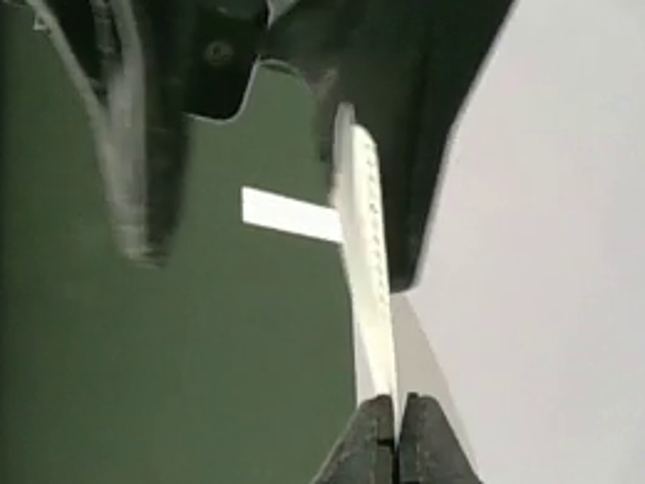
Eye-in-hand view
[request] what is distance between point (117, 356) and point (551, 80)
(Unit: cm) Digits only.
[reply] 86.7
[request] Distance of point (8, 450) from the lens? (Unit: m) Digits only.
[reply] 1.638
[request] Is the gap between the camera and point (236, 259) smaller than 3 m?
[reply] yes
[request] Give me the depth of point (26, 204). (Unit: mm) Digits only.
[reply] 1699
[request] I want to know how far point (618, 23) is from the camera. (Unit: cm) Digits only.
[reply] 80.8
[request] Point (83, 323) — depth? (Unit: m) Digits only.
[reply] 1.547
